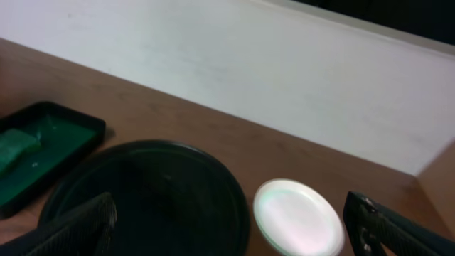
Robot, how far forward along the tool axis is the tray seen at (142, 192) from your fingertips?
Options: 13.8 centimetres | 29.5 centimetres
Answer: 29.5 centimetres
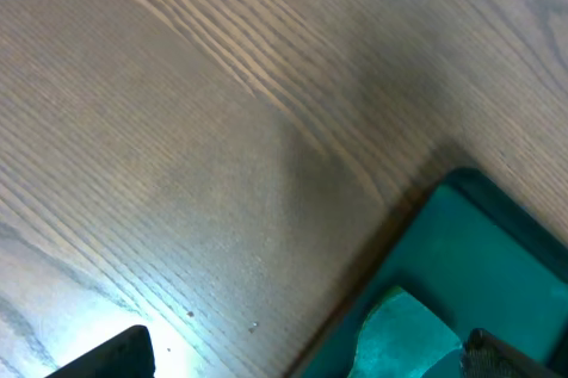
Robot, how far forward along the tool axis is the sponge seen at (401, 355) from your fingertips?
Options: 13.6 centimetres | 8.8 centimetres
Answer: 13.6 centimetres
